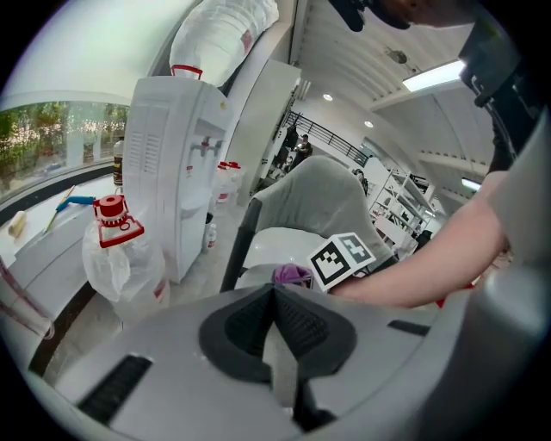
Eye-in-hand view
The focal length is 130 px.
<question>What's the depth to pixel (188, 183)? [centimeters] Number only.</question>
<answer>41.7</answer>
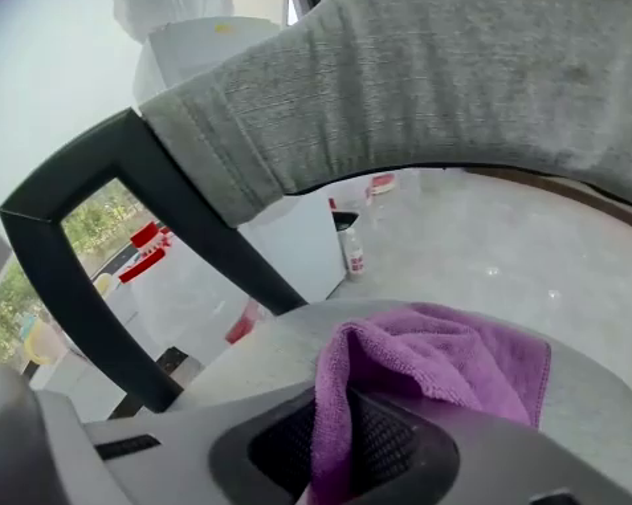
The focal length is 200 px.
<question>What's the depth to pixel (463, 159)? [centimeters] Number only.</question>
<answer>13.9</answer>
